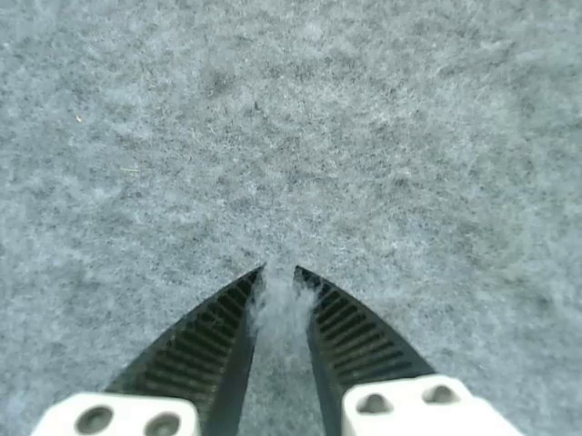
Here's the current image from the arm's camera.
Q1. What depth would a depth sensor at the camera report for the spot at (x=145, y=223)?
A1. About 14 centimeters

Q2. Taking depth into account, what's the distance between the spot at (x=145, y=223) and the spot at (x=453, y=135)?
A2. About 11 centimeters

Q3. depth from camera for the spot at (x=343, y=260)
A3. About 14 centimeters

